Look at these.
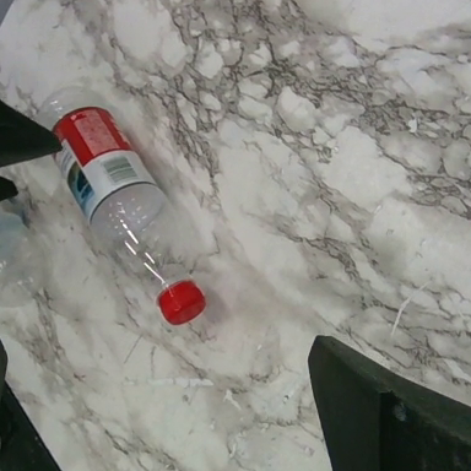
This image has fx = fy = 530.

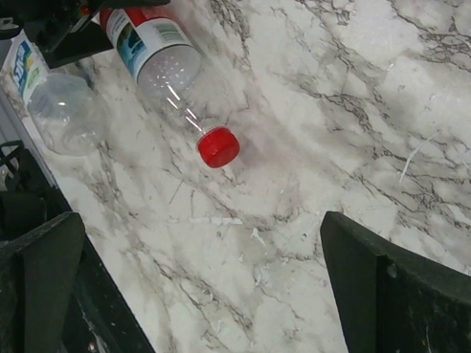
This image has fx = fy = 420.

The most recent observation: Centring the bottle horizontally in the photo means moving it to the right.
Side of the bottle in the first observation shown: left.
